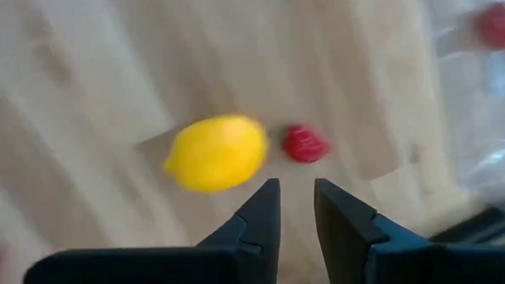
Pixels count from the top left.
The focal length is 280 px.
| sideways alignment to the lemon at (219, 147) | 2 in left |
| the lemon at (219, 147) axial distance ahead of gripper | 3 in |
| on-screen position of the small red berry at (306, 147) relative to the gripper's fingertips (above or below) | above |
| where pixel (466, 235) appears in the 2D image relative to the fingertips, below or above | below |
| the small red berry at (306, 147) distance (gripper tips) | 4 in |
